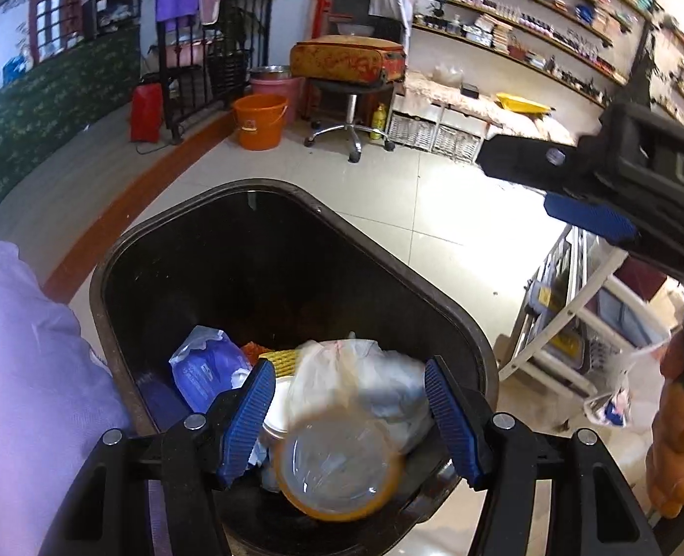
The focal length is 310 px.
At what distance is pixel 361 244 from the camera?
0.245 m

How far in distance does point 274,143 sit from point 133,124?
2.857 feet

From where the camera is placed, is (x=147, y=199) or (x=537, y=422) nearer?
(x=537, y=422)

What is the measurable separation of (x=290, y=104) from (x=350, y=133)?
0.461m

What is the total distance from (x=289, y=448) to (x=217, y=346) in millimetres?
232

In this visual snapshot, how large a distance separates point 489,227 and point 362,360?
133.3 cm

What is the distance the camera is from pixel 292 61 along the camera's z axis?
1263mm

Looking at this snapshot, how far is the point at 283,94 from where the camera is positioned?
5.184 ft

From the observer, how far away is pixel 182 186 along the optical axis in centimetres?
129.8

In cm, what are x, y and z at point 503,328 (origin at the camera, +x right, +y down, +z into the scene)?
(57.3, 17.6, 96.7)

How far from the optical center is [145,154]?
123.5 centimetres

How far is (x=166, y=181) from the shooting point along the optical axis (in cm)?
127.5

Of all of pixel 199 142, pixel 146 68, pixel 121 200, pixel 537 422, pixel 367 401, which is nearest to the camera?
pixel 367 401

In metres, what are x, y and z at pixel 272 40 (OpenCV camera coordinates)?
(-0.524, -1.740, 1.683)

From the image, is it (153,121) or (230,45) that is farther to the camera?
(230,45)

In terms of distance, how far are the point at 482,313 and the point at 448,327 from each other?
89.7 centimetres

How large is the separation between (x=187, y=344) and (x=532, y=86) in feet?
7.376

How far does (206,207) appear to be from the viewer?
272 millimetres

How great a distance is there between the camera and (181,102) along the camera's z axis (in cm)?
119.7

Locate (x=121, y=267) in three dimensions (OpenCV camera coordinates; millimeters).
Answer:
(-194, -11, 216)

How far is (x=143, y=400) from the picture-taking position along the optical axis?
14.2 centimetres

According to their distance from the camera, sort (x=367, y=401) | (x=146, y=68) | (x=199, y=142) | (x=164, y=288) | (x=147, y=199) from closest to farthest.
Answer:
(x=367, y=401), (x=164, y=288), (x=147, y=199), (x=199, y=142), (x=146, y=68)

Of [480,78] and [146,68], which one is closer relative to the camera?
[480,78]
